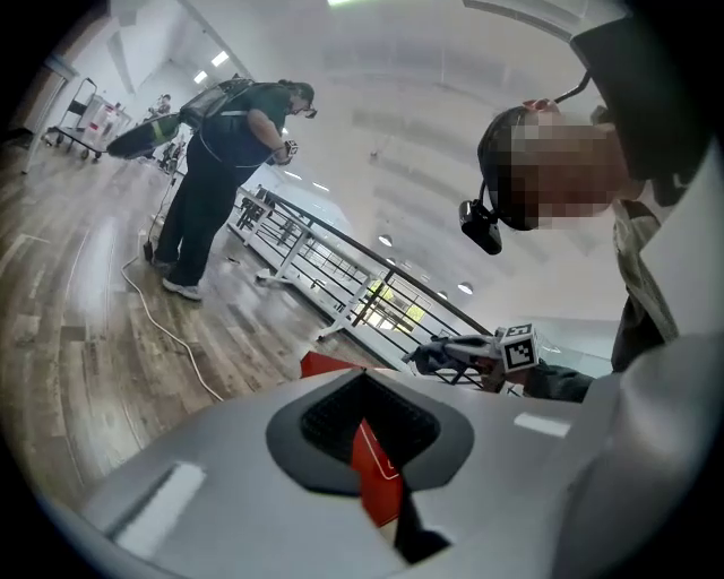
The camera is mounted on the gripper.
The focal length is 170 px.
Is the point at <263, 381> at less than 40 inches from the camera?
Yes.
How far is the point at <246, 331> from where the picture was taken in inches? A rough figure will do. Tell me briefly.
Looks like 36 inches.
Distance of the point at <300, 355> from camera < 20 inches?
No.
